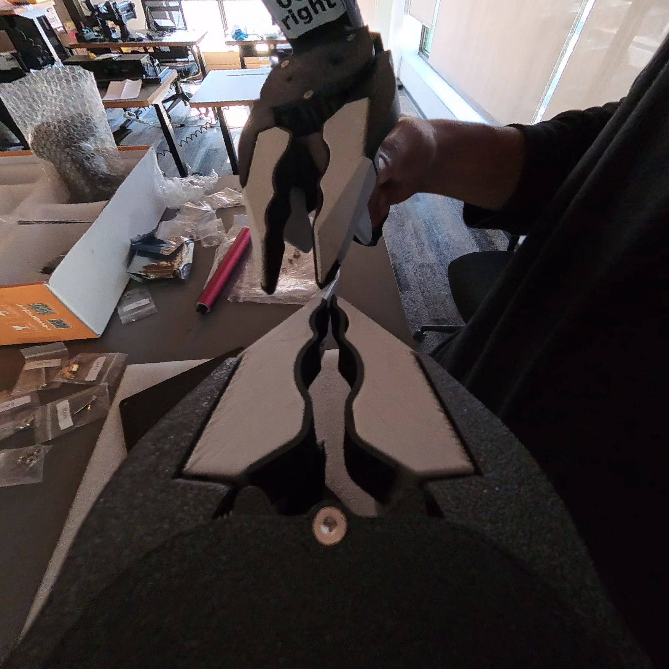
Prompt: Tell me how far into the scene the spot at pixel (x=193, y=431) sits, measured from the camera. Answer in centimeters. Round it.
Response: approximately 7 centimeters

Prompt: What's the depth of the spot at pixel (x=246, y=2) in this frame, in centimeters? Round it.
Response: approximately 442 centimeters

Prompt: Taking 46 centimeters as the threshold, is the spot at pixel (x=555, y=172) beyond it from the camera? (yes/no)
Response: no

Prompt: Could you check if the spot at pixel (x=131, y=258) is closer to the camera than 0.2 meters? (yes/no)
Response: no

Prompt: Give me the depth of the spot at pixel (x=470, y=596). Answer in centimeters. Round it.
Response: approximately 4 centimeters

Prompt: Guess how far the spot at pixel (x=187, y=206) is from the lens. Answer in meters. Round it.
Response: approximately 0.50 meters

